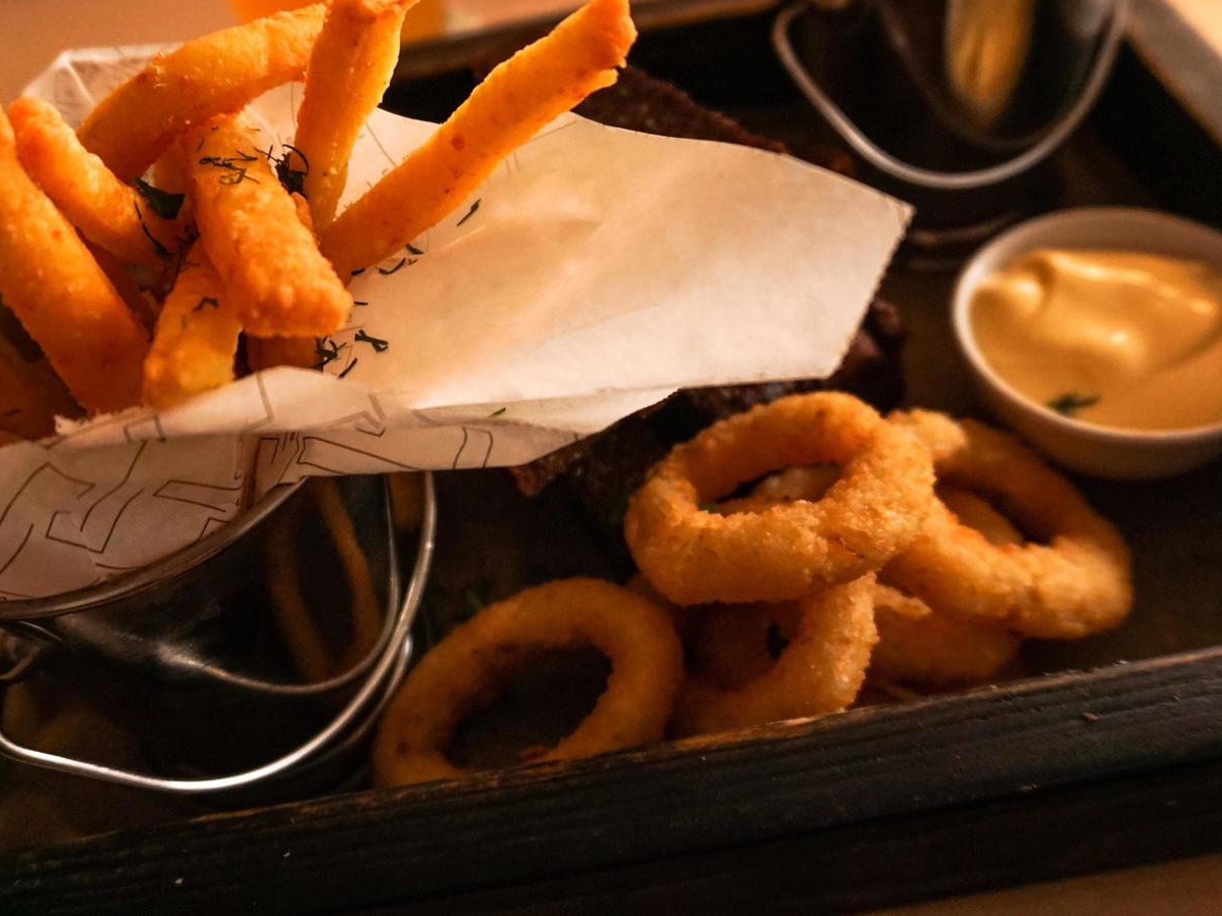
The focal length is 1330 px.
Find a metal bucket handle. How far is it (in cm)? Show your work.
Location: (303, 753)
Edges: (8, 757), (410, 632)
Apparent size = √((410 − 8)² + (757 − 632)²) = 421 px
Physical size ≈ 8.3 cm
Distance from the camera = focal length × physical size ÷ apparent size = 1330 × 8.3 ÷ 421 = 26.2 cm
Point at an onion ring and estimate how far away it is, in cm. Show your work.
Location: (509, 649)
Edges: (377, 730), (676, 634)
Apparent size = √((676 − 377)² + (730 − 634)²) = 314 px
Physical size ≈ 6.4 cm
Distance from the camera = focal length × physical size ÷ apparent size = 1330 × 6.4 ÷ 314 = 27.1 cm
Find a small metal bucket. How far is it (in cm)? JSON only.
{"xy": [216, 650], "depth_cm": 24.5}
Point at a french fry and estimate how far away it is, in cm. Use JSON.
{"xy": [22, 240], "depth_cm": 20.2}
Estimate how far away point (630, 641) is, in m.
0.263
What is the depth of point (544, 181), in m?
0.254
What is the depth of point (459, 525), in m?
0.321
